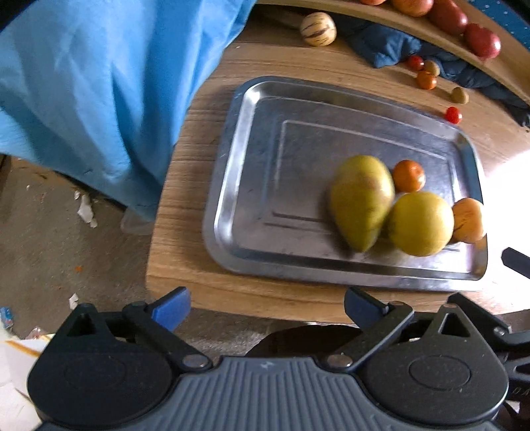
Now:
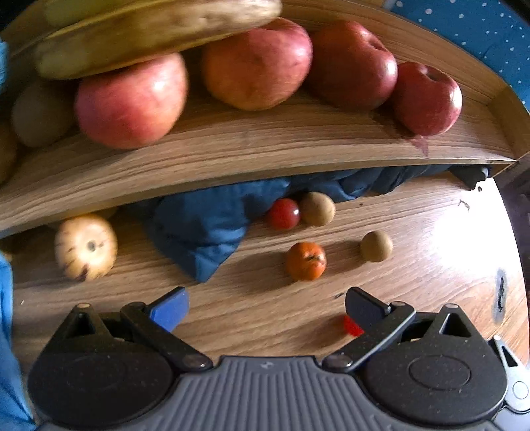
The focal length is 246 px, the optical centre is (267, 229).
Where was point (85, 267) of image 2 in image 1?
[322, 30]
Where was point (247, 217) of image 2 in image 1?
[401, 52]
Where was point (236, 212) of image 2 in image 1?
[399, 43]
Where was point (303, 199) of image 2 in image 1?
[425, 60]
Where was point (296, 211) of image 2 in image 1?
[422, 63]
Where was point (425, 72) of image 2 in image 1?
[481, 27]
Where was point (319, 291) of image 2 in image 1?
[432, 98]
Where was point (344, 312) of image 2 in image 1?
[445, 114]
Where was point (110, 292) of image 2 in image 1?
[321, 55]
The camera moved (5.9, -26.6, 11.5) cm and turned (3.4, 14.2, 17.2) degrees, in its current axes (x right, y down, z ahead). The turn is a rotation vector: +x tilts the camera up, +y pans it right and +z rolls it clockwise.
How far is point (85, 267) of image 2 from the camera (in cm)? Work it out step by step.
Same point in image 1: (322, 30)
Lens distortion: too large to triangulate
Estimated depth ≈ 12.9 cm
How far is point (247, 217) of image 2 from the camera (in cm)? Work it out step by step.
Same point in image 1: (401, 52)
Lens distortion: too large to triangulate
Estimated depth ≈ 17.5 cm
